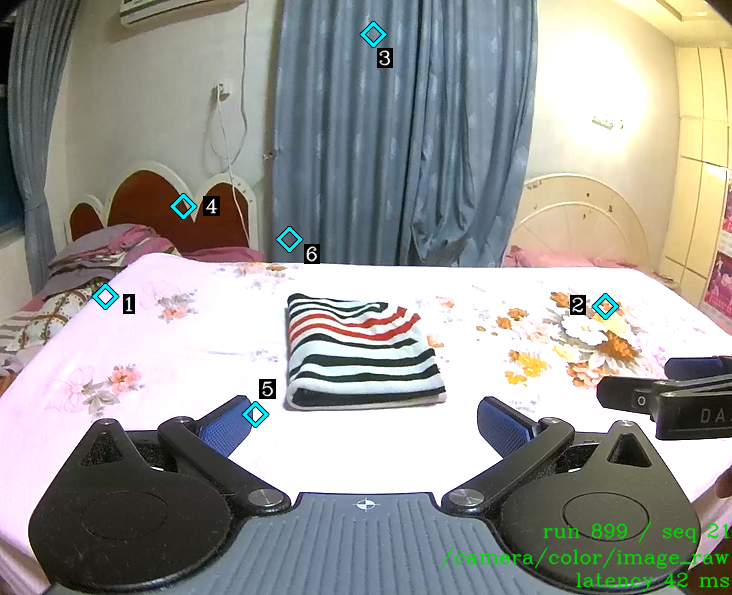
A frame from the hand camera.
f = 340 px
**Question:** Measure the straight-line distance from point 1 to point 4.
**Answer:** 135 centimeters or so.

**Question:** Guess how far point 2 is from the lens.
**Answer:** I'd estimate 79 centimeters.

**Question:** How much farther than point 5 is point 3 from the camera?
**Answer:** Close to 99 centimeters.

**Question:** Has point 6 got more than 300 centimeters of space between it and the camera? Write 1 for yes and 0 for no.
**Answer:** 0

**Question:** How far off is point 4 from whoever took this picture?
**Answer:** Point 4 sits about 174 centimeters away.

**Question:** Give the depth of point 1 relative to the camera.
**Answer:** The depth is 63 centimeters.

